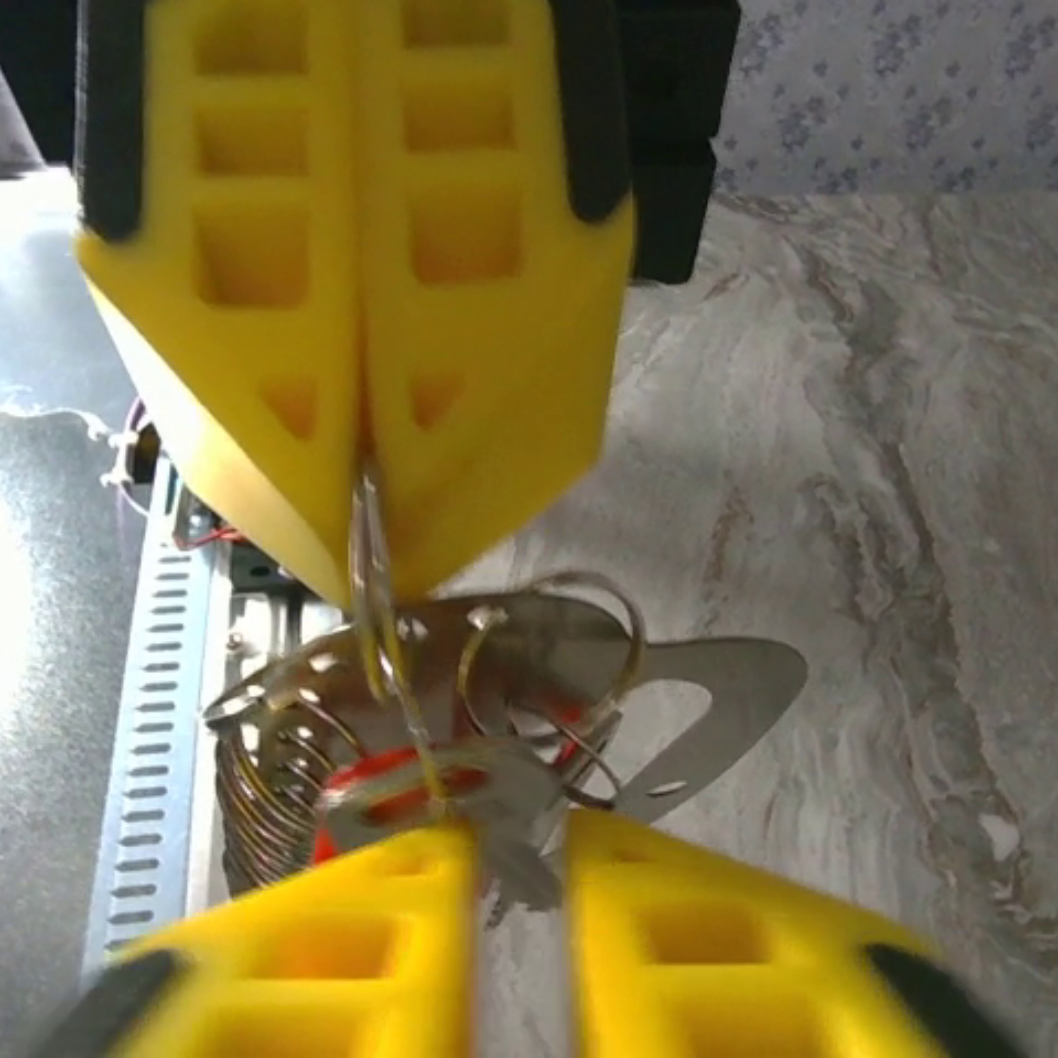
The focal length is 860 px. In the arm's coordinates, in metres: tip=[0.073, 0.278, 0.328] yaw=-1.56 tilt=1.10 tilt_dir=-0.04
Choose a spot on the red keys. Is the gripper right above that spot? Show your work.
Red keys: at (382, 776)
Going straight down, the gripper lands: below the image
Gap right in the image ~ -0.016 m
Gap up in the image ~ 0.006 m
Image right, in the arm's axes = (cos(yaw), sin(yaw)) = (cos(-1.56), sin(-1.56)) = (0.011, -1.000)
Image up, in the arm's axes = (-sin(yaw), cos(yaw)) = (1.000, 0.011)
Move = gap right * image right + gap up * image up = -0.016 * (0.011, -1.000) + 0.006 * (1.000, 0.011) = (0.006, 0.016) m
New position = tip + move = (0.073, 0.278) + (0.006, 0.016) = (0.079, 0.294) m
Length of the move = sqrt(0.006**2 + 0.016**2) = 0.017 m
Lined up (within 0.02 m)? 0.017 < 0.02, so yes
